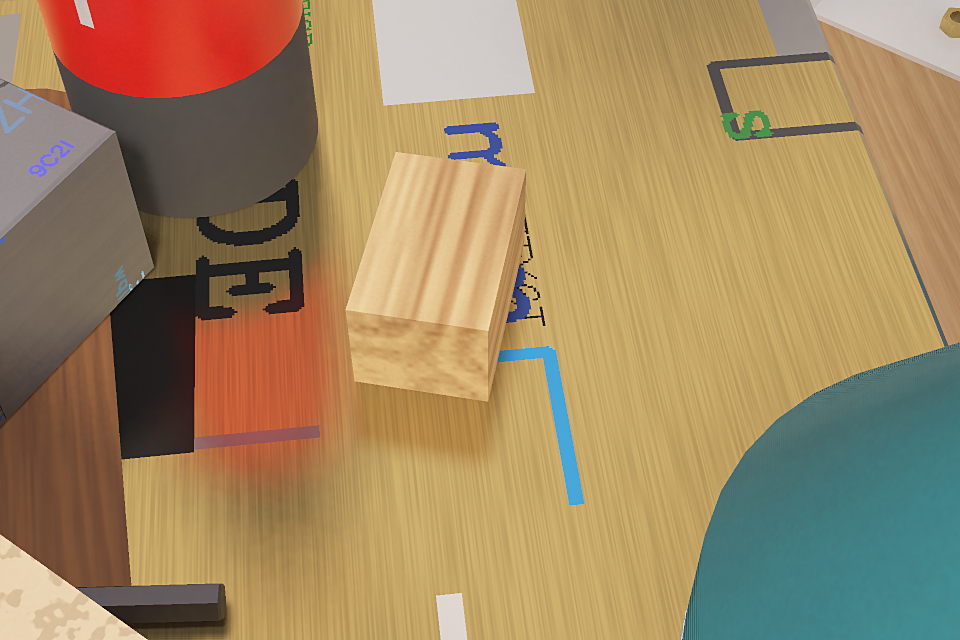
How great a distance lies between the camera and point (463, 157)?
36.4 centimetres

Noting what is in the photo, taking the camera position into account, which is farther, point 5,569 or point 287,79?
point 287,79

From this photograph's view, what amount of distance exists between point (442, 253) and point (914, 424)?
190mm

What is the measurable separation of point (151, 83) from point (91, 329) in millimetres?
58

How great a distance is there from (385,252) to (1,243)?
7.9 centimetres

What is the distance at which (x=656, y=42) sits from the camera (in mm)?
391

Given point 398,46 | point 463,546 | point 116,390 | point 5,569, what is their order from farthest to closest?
point 398,46 > point 116,390 > point 463,546 > point 5,569

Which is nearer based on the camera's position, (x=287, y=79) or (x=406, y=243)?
(x=406, y=243)

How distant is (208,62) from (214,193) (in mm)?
41

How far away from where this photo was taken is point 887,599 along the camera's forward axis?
0.406 feet

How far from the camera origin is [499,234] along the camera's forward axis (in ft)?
1.027

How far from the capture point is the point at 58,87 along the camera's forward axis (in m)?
0.381

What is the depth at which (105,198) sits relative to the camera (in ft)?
1.023

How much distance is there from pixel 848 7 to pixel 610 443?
1.444 meters

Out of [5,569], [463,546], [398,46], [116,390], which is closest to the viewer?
[5,569]

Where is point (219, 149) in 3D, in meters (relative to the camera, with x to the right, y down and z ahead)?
(-0.061, -0.040, 0.335)

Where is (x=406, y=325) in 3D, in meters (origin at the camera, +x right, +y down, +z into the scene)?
(-0.016, 0.001, 0.300)

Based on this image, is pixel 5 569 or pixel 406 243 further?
pixel 406 243

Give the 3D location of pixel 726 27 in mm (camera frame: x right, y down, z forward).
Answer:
(68, -81, 395)

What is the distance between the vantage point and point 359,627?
283 mm

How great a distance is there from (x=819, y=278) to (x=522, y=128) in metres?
0.086

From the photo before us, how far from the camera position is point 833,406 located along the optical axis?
0.147m

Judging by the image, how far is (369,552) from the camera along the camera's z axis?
294mm
